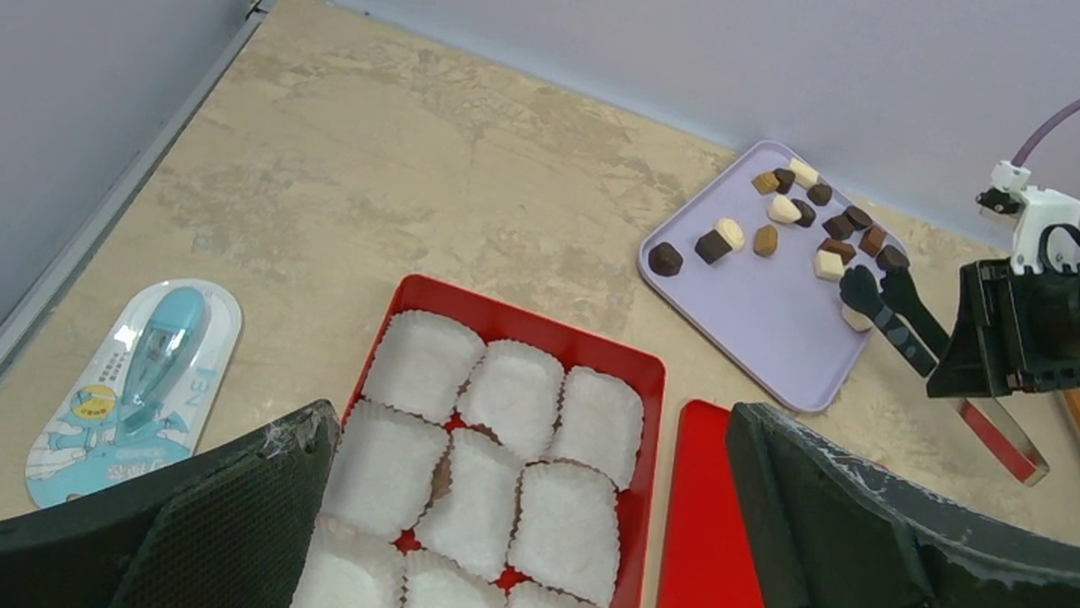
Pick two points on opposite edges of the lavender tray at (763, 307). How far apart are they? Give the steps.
Actual span ≈ 22.5 cm
Edge pixels: (696, 194), (864, 346)
Span in the image = √((864 - 696)² + (346 - 194)²) = 227 px
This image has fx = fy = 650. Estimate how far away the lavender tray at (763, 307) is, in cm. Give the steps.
Depth = focal length · actual span / span in the image = 650 · 22.5 / 227 = 64.4 cm
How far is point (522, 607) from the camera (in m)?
0.394
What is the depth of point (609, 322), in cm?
55.1
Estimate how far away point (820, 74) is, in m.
0.676
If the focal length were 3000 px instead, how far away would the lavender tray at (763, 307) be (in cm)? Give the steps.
Depth = focal length · actual span / span in the image = 3000 · 22.5 / 227 = 297.4 cm
